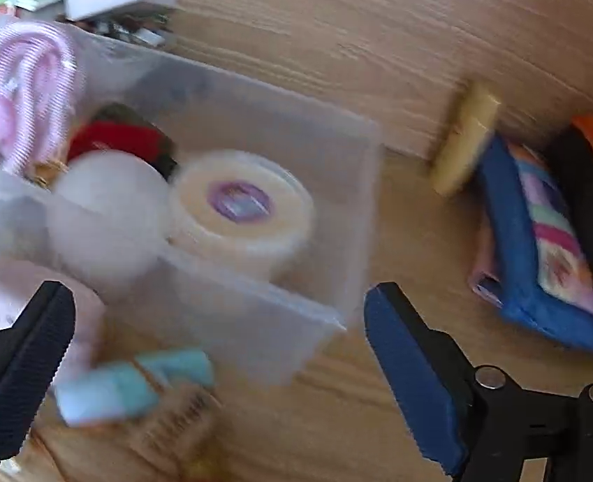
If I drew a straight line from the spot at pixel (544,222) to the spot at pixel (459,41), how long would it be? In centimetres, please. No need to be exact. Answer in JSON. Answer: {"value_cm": 17}
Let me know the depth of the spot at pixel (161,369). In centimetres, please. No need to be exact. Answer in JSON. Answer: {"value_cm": 18}
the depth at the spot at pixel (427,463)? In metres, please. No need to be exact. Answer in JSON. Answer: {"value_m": 0.20}
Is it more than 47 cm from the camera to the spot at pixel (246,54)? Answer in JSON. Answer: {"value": false}
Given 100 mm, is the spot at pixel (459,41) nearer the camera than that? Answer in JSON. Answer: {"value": false}
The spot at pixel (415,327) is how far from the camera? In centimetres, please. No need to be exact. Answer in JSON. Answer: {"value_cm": 9}
